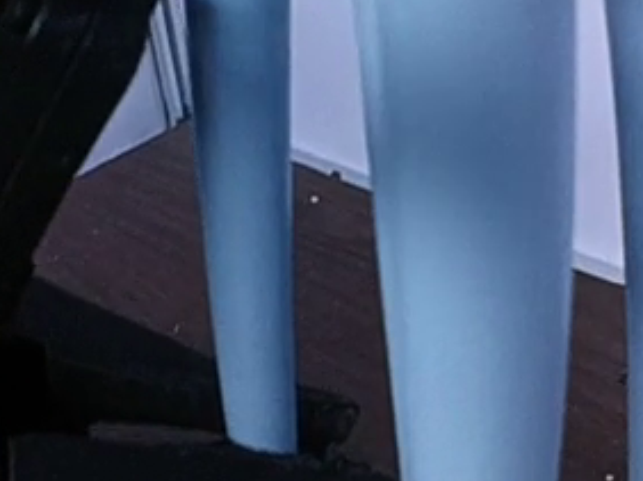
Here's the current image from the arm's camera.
Prompt: What is the distance between the camera and the spot at pixel column 361, row 174, in millimetres? A rough figure will do. Answer in JSON.
Response: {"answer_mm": 596}

Prompt: What is the distance between the camera and the spot at pixel column 60, row 242, in millimetres? A rough figure will do. Answer in JSON.
Response: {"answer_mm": 562}

Prompt: What is the distance between the camera and the spot at pixel column 320, row 311, in millimetres? A rough figure will do. Answer in JSON.
Response: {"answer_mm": 466}

